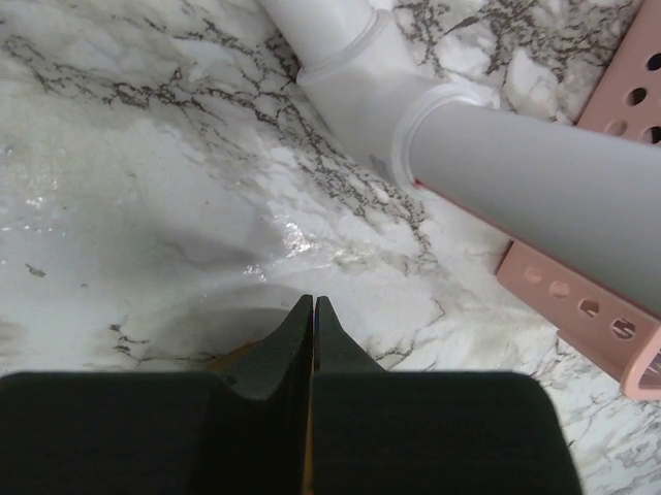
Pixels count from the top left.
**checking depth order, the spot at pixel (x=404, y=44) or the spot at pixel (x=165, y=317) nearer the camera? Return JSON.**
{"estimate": "spot at pixel (x=404, y=44)"}

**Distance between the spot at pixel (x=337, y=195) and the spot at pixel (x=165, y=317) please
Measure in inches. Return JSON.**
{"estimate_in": 3.2}

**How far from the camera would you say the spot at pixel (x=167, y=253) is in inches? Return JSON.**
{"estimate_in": 5.8}

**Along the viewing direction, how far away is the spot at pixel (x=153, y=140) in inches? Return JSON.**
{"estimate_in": 5.1}

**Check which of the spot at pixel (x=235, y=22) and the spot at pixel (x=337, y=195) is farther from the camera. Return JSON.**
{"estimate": "spot at pixel (x=337, y=195)"}

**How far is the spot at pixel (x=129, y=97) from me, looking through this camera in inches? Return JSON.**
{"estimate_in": 4.7}

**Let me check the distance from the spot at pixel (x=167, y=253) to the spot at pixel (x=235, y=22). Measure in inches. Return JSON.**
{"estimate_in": 3.2}

